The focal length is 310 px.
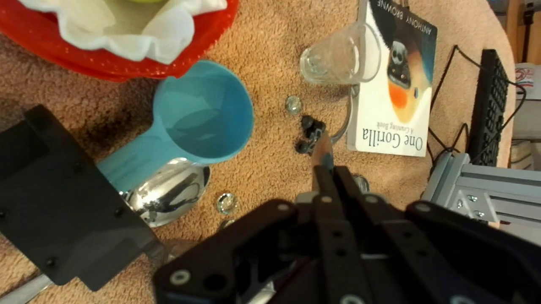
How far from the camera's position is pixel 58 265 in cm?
14.7

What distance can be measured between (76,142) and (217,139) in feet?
0.311

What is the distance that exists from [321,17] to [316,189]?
0.750ft

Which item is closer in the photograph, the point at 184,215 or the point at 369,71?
the point at 184,215

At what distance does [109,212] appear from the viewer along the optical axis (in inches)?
6.18

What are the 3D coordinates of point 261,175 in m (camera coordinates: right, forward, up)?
(-0.010, 0.281, -0.020)

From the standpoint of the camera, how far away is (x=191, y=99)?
0.748 feet

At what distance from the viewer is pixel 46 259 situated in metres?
0.144

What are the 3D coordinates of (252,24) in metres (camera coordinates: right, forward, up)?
(-0.017, 0.260, 0.108)

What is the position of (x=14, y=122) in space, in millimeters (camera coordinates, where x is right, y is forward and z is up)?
(-144, 173, 17)

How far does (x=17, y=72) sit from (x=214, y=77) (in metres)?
0.113

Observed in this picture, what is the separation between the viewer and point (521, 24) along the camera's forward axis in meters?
2.090

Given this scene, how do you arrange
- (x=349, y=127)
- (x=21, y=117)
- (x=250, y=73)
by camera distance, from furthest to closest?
(x=349, y=127)
(x=250, y=73)
(x=21, y=117)

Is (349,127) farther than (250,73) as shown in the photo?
Yes

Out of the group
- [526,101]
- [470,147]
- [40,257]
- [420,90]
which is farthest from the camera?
[526,101]

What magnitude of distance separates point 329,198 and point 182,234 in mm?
151

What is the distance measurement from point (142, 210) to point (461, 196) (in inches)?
17.31

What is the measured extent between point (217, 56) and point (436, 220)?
7.84 inches

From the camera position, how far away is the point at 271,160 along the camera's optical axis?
28.8 centimetres

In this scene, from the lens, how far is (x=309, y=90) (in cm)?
31.2

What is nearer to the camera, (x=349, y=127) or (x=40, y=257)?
(x=40, y=257)

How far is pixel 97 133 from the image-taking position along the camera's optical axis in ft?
0.650

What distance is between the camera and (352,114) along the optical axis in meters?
0.349
